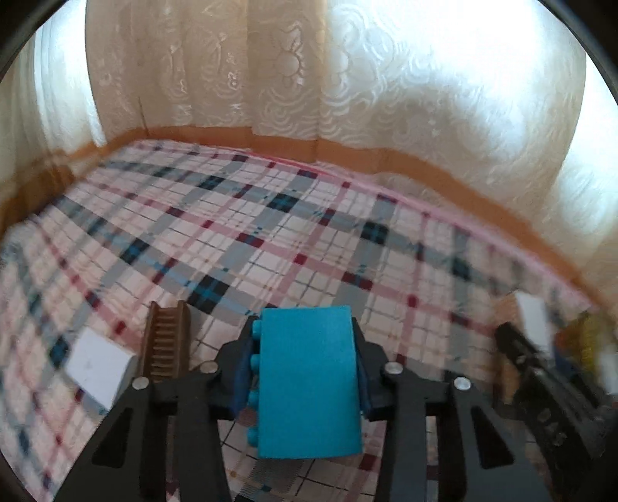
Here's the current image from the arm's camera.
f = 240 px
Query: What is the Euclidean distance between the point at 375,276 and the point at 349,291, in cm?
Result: Estimated: 2.5cm.
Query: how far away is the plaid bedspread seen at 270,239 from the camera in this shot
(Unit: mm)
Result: About 176mm from the camera.
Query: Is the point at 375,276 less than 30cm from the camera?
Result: Yes
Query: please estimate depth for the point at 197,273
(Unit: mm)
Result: Close to 151mm.
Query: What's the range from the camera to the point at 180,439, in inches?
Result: Depth: 1.7in.
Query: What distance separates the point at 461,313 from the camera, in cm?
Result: Roughly 14.5cm from the viewpoint.
